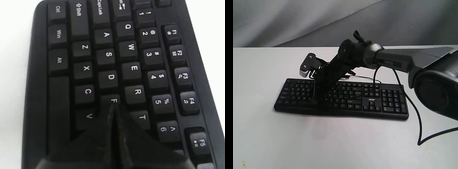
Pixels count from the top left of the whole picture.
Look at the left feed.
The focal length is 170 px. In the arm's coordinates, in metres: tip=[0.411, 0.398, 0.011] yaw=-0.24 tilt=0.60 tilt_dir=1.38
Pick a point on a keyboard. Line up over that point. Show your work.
Keyboard: pixel (105, 52)
Going straight down, the gripper lands at: (114, 125)
Offset right in the picture ≈ -0.008 m
Offset up in the picture ≈ 0.057 m
Picture right, in the arm's axes = (cos(yaw), sin(yaw)) = (cos(-0.24), sin(-0.24)) = (0.971, -0.238)
Picture up, in the arm's axes = (-sin(yaw), cos(yaw)) = (0.238, 0.971)
Move = offset right × picture right + offset up × picture up = -0.008 × (0.971, -0.238) + 0.057 × (0.238, 0.971) = (0.006, 0.057) m
Goal = tip + move = (0.411, 0.398) + (0.006, 0.057) = (0.417, 0.455) m
Length of the move = √(0.006² + 0.057²) = 0.057 m
Lined up before the move (within 0.02 m)? 0.057 ≥ 0.02, so no
